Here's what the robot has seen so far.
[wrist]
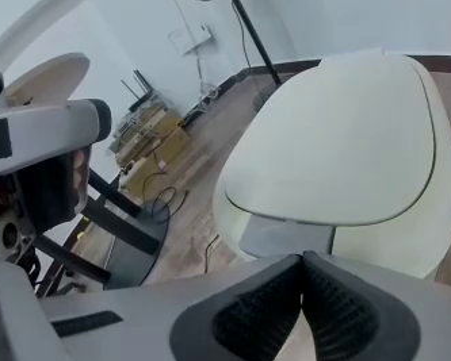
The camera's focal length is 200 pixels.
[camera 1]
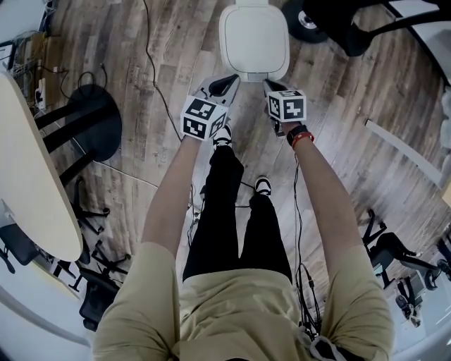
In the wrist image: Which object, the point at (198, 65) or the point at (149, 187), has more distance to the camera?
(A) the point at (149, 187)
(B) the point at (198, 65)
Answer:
(B)
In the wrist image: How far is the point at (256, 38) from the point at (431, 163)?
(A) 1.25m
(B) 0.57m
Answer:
(A)
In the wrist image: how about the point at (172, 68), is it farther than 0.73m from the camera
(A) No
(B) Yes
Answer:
(B)
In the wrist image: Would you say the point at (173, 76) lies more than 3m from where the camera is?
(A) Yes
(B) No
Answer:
(B)
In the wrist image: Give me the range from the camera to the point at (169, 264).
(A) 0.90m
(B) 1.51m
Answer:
(A)
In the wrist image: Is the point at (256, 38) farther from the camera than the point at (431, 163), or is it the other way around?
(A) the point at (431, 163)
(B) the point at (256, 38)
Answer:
(B)
